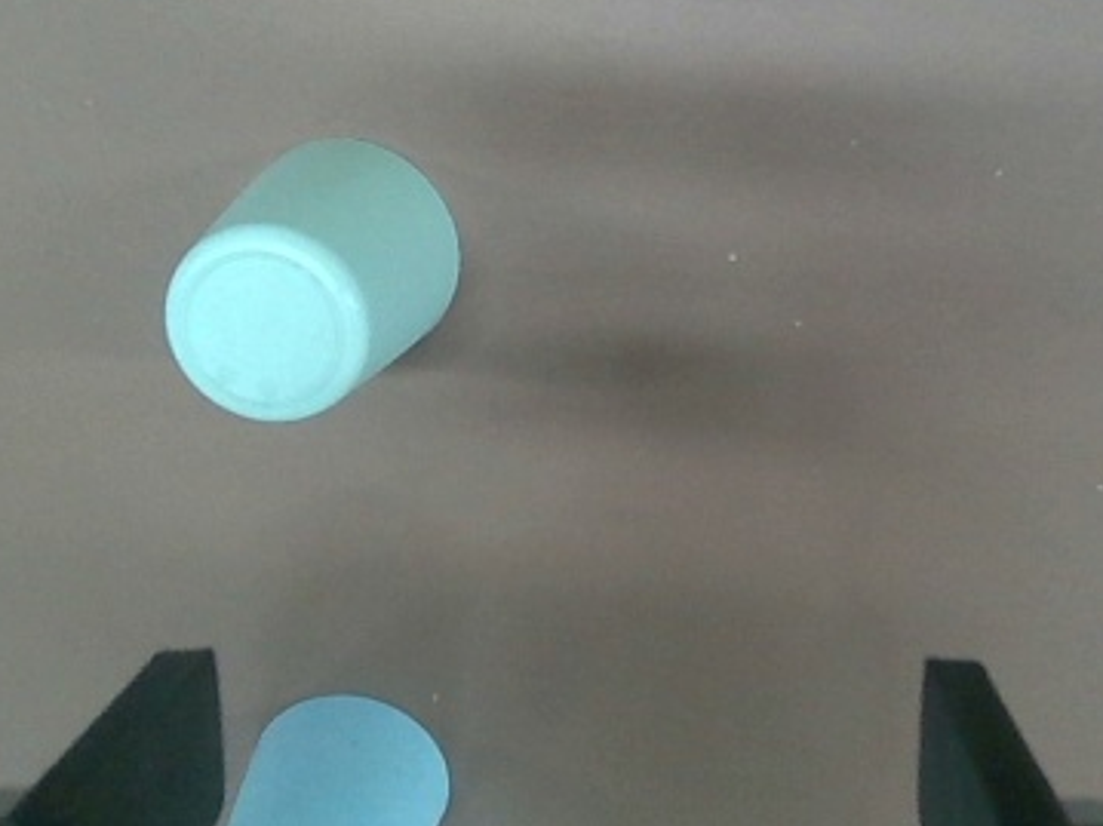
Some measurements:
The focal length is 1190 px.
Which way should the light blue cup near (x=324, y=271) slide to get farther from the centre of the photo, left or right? left
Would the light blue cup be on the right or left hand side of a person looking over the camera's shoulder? left
